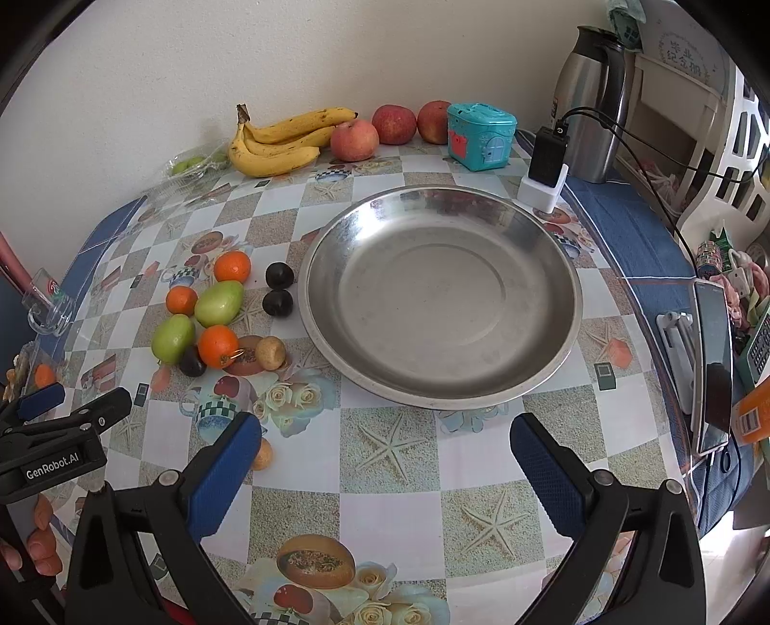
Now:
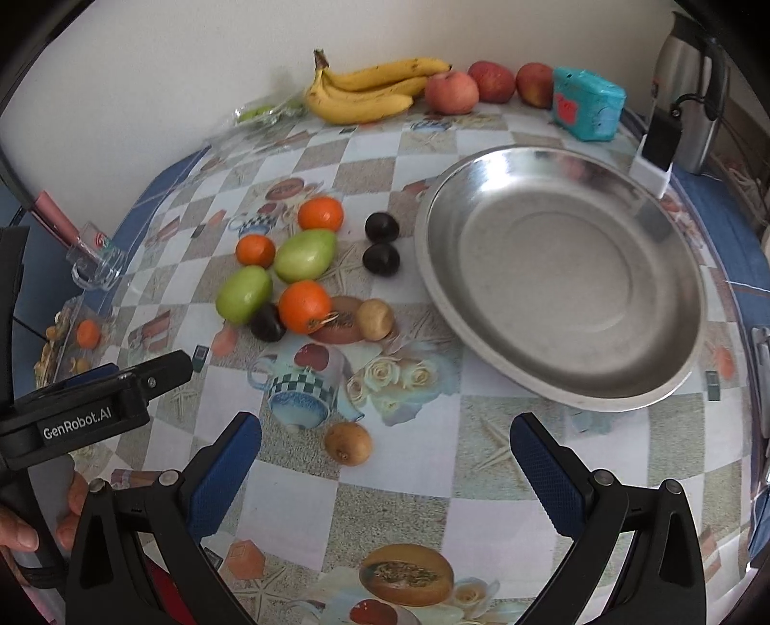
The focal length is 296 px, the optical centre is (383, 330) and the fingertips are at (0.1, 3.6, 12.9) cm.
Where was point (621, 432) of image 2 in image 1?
[495, 428]
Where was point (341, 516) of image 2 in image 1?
[257, 514]
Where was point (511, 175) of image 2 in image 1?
[391, 217]
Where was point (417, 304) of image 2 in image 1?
[305, 338]
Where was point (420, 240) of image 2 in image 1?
[302, 285]
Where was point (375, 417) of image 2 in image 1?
[275, 431]
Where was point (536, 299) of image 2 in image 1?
[406, 324]
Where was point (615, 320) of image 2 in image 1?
[485, 332]
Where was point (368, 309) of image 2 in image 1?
[263, 345]
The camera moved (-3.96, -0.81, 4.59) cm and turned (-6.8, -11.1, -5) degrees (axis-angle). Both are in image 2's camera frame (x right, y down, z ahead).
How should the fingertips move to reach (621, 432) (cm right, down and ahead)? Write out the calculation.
Match in image 1: (495, 428)
Lens distortion: too large to triangulate
Estimated depth ≈ 13.1 cm
Right of the camera ≈ 14.7 cm
Down from the camera ≈ 6.3 cm
From the fingertips = (right, down, depth) - fingertips = (14.7, 6.3, 13.1) - (0.1, 3.6, 12.9) = (14.6, 2.7, 0.2) cm
Is that point where the fingertips would close? no
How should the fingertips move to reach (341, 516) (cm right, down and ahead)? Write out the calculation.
Match in image 1: (257, 514)
Lens distortion: too large to triangulate
Estimated depth ≈ 15.0 cm
Right of the camera ≈ -2.5 cm
Down from the camera ≈ 11.0 cm
From the fingertips = (right, down, depth) - fingertips = (-2.5, 11.0, 15.0) - (0.1, 3.6, 12.9) = (-2.6, 7.4, 2.1) cm
Is that point where the fingertips would close? no
